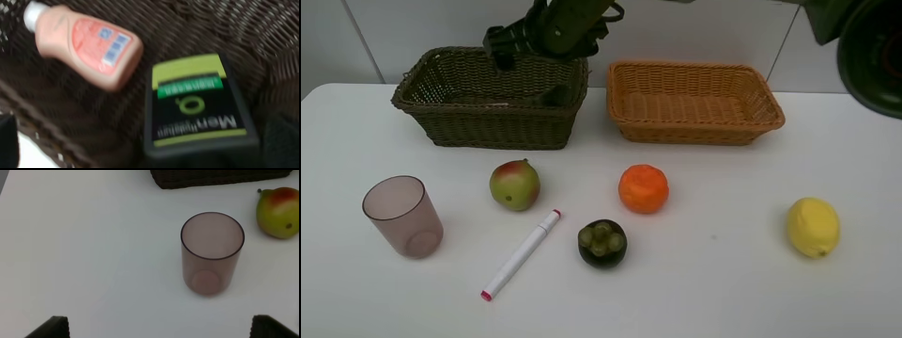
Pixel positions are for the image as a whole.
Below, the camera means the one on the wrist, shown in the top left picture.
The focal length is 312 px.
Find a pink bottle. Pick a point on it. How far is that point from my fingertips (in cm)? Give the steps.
Where the fingertips would meet: at (145, 130), depth ≈ 12.0 cm
Pink bottle: at (86, 44), depth ≈ 25.2 cm
Forward = object depth − fingertip depth = 25.2 − 12.0 = 13.2 cm
Right of the fingertips ≈ -4.2 cm
Down from the fingertips ≈ -3.5 cm
Total distance = √(forward² + right² + down²) = √(13.2² + (-4.2)² + (-3.5)²) = 14.3 cm
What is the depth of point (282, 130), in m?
0.105
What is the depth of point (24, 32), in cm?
29.6
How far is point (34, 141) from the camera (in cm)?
17.5
